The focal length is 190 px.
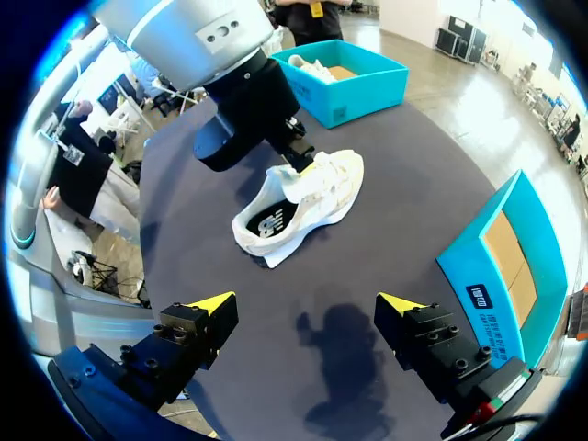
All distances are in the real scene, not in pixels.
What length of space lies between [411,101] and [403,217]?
2080mm

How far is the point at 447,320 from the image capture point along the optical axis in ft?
0.21

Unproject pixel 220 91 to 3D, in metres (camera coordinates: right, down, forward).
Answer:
(-0.070, -0.109, 0.117)

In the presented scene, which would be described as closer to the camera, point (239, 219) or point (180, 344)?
point (180, 344)

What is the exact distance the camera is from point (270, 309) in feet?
1.08

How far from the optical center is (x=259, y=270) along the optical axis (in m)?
0.36

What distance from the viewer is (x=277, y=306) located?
331 mm

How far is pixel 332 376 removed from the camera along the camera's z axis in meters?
0.27

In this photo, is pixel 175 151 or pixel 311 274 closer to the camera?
pixel 311 274

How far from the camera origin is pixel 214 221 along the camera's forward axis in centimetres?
41.2

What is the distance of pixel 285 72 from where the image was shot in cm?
45.7

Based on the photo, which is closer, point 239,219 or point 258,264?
point 239,219

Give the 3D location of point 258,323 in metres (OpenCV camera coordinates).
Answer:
(-0.091, 0.184, 0.323)

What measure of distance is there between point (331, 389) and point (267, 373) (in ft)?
0.40

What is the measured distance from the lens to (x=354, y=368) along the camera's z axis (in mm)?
271

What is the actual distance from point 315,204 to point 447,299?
32.0 centimetres

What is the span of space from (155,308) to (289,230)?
1.382 feet

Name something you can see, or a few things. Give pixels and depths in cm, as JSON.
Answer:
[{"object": "shoe", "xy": [299, 207], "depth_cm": 27.8}]
